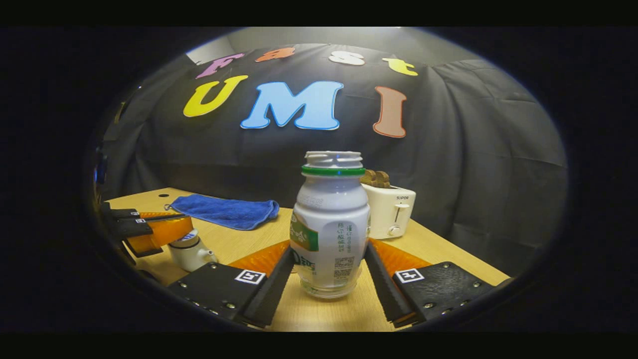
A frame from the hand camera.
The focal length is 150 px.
camera range to pixel (373, 200): 336 mm.
depth at pixel (351, 209): 95 mm.
pixel (246, 257) depth: 96 mm.
pixel (412, 142) camera depth: 498 mm.
true distance pixel (412, 142) to pixel (228, 164): 753 mm.
